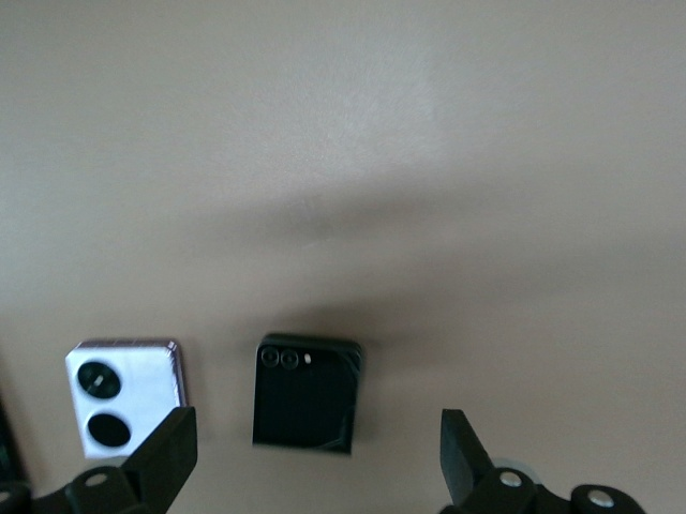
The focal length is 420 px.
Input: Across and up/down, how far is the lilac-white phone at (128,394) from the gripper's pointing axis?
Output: 5.6 inches left, 1.6 inches down
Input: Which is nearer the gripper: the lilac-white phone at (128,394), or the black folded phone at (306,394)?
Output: the black folded phone
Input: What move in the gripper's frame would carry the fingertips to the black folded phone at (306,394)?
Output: 0.7 inches left, 1.5 inches down, 4.6 inches forward
